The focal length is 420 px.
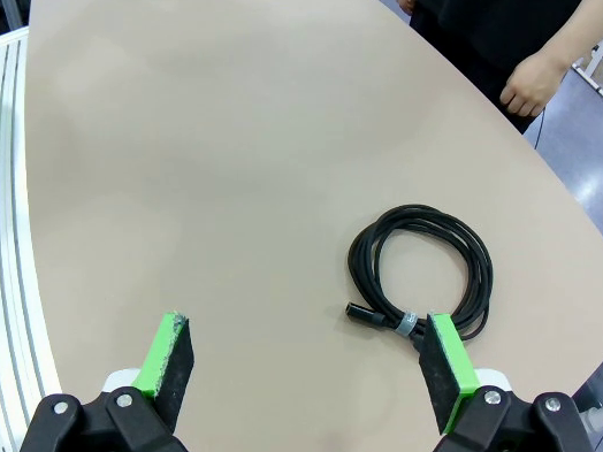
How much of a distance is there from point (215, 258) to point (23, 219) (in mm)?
360

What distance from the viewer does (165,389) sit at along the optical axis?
10.1cm

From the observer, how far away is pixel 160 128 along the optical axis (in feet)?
1.42

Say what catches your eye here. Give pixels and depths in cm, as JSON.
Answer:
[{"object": "wrists", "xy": [421, 272], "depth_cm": 37.4}]

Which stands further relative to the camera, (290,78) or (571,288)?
(290,78)

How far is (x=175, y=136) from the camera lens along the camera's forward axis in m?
0.43

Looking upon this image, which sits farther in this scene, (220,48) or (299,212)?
(220,48)

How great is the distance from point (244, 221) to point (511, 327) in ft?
0.89

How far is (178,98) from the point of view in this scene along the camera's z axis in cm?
46.2

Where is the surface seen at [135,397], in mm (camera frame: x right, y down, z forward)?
(-40, 42, 89)

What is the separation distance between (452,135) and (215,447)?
1.415ft

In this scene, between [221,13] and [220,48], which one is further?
[221,13]

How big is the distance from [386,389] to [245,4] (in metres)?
0.59

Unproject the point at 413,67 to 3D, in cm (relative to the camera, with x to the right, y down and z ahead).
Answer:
(16.4, -23.0, 56.0)

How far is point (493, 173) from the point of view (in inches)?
18.15

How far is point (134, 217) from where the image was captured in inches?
14.45

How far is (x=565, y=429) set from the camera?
76mm

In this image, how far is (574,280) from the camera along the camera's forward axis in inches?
15.49
